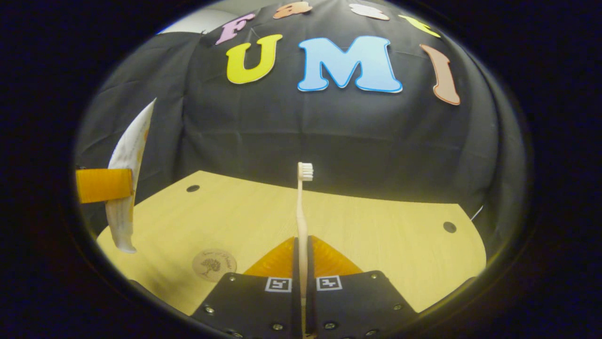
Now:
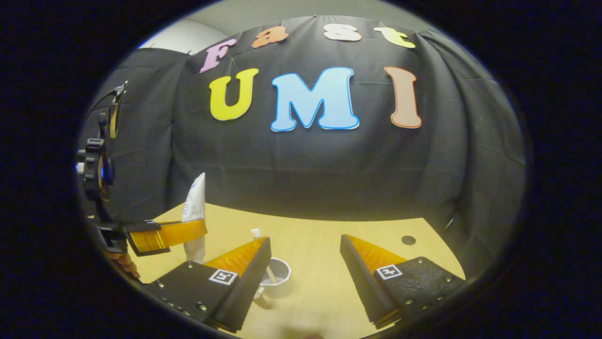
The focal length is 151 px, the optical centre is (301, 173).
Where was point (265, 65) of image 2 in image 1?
[288, 33]
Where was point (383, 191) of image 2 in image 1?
[422, 169]
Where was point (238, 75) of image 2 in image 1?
[259, 41]
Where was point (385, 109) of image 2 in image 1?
[427, 80]
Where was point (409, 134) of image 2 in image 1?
[448, 111]
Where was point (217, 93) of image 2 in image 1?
[236, 58]
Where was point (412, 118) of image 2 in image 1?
[452, 94]
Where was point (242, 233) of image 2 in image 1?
[258, 210]
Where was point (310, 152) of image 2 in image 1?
[345, 115]
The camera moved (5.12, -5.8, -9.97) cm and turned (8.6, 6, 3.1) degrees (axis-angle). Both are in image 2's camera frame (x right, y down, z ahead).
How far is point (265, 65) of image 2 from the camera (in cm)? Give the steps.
Same point in image 1: (288, 33)
Lens distortion: too large to triangulate
Estimated depth ≈ 56.1 cm
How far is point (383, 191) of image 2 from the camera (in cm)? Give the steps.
Same point in image 1: (422, 169)
Lens distortion: too large to triangulate
Estimated depth ≈ 54.9 cm
